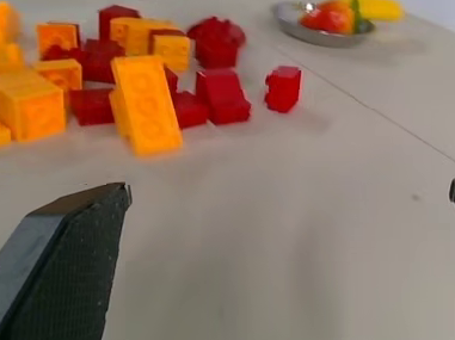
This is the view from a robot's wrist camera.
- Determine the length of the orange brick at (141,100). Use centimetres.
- I'd put the orange brick at (141,100) at 6.7 centimetres.
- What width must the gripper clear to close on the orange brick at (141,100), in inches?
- About 1.5 inches, judging by the image.
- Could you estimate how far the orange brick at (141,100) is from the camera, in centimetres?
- Close to 31.7 centimetres.
